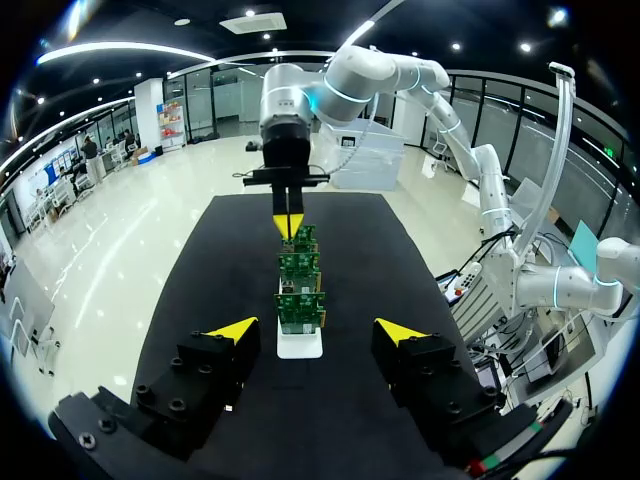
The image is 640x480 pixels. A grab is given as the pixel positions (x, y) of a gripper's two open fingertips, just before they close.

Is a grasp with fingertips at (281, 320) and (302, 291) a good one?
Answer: Yes

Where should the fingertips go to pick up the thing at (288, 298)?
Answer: [[273, 300], [328, 304]]

